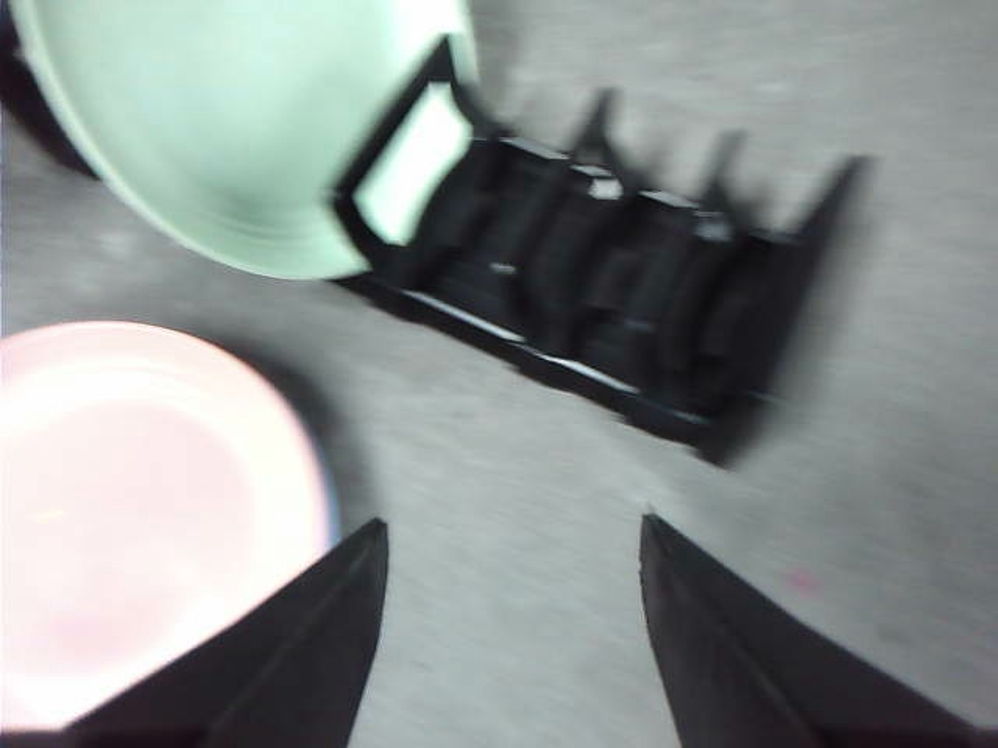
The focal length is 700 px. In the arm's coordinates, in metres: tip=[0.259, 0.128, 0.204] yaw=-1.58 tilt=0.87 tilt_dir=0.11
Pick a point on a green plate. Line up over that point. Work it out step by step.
Green plate: at (220, 112)
Where the gripper would land: (568, 657)
Error right in the image ≈ -0.139 m
Error up in the image ≈ 0.209 m
Image right, in the arm's axes = (cos(yaw), sin(yaw)) = (cos(-1.58), sin(-1.58)) = (-0.009, -1.000)
Image up, in the arm's axes = (-sin(yaw), cos(yaw)) = (1.000, -0.009)
Move = error right × image right + error up × image up = -0.139 × (-0.009, -1.000) + 0.209 × (1.000, -0.009) = (0.210, 0.137) m
New position = tip + move = (0.259, 0.128) + (0.210, 0.137) = (0.469, 0.265) m
Distance to move = √(0.210² + 0.137²) = 0.251 m
Lined up already (within 0.02 m)? 0.251 ≥ 0.02, so no
